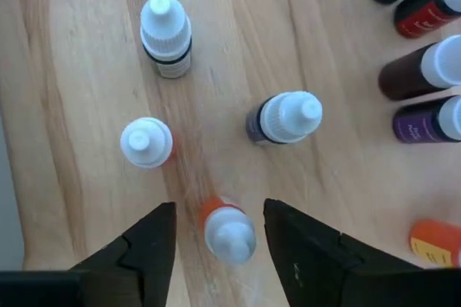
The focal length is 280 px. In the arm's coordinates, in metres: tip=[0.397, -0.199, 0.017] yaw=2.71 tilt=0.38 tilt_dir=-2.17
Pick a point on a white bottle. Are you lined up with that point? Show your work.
White bottle: at (166, 31)
Going straight down, the gripper lands at: (218, 207)
Error right in the image ≈ -0.020 m
Error up in the image ≈ 0.057 m
Image right, in the arm's axes = (cos(yaw), sin(yaw)) = (cos(2.71), sin(2.71)) = (-0.908, 0.418)
Image up, in the arm's axes = (-sin(yaw), cos(yaw)) = (-0.418, -0.908)
Move = error right · image right + error up · image up = -0.020 · (-0.908, 0.418) + 0.057 · (-0.418, -0.908) = (-0.006, -0.060) m
Goal = tip + move = (0.397, -0.199) + (-0.006, -0.060) = (0.391, -0.259) m
Distance to move = √((-0.006)² + (-0.060)²) = 0.060 m
Lined up (within 0.02 m)? 0.060 ≥ 0.02, so no
